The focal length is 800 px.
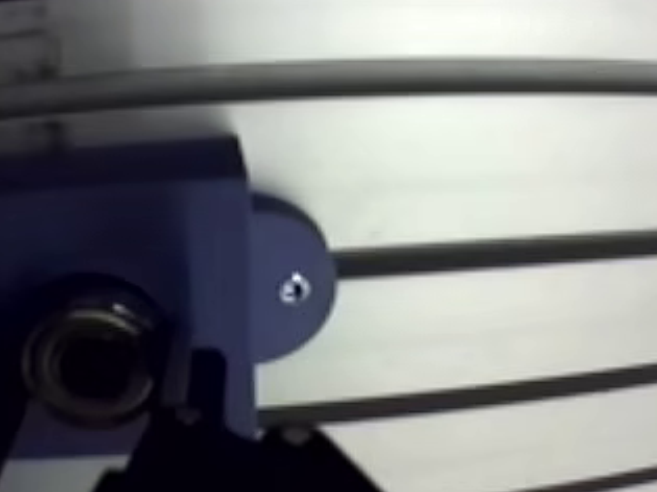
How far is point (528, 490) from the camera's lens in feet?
0.889

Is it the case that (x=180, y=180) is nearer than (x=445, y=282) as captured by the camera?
Yes

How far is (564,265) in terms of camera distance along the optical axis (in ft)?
0.729

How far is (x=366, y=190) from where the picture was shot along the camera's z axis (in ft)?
0.653

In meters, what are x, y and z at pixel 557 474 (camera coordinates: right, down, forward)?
(0.082, 0.079, 0.265)

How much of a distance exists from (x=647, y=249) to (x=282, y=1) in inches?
5.18

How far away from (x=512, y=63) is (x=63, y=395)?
0.135 metres

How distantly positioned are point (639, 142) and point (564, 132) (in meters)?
0.025

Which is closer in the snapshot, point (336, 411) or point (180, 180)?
point (180, 180)

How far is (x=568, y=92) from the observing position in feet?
0.650

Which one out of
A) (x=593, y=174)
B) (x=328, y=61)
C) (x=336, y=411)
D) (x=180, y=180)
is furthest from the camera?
(x=336, y=411)

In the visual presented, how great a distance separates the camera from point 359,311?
0.216 metres

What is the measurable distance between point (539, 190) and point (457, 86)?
0.037 m

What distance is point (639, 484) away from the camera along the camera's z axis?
0.279 metres

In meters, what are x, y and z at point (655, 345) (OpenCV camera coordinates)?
(0.107, 0.031, 0.243)

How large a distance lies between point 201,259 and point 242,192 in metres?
0.018

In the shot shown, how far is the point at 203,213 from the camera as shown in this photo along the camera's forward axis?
0.550ft

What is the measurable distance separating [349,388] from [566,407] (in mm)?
76

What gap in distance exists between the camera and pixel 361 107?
189mm

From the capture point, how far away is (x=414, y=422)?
9.46 inches

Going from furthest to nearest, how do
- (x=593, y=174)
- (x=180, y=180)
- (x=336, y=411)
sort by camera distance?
(x=336, y=411)
(x=593, y=174)
(x=180, y=180)

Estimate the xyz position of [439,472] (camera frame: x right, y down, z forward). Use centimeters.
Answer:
(3.7, 7.3, 25.3)
